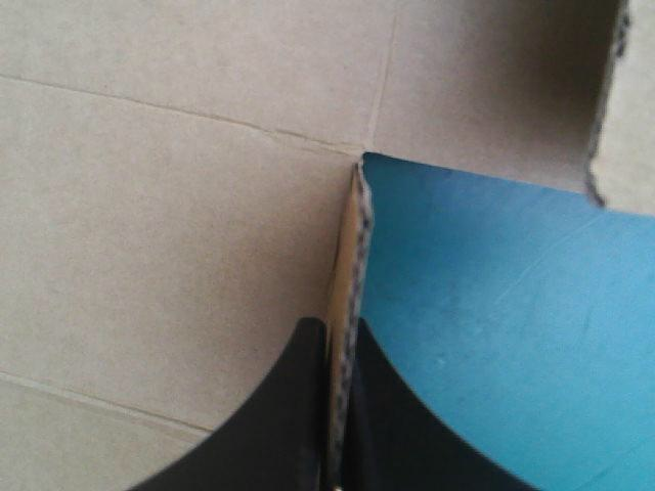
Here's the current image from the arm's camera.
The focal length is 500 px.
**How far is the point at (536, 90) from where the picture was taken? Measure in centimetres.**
14.3 centimetres

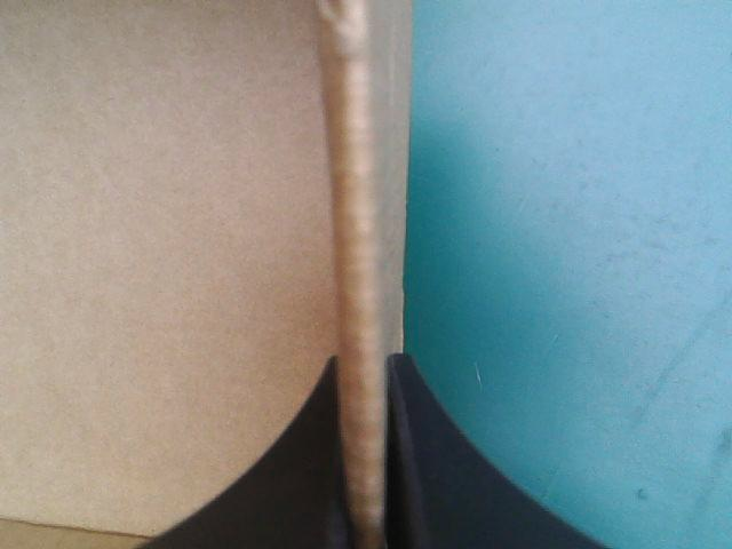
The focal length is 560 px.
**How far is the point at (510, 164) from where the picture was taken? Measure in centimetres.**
23.0 centimetres

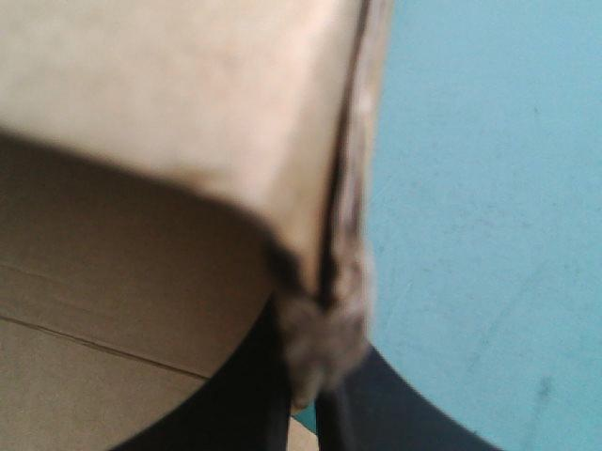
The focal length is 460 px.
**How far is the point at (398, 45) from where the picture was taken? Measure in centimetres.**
26.7 centimetres

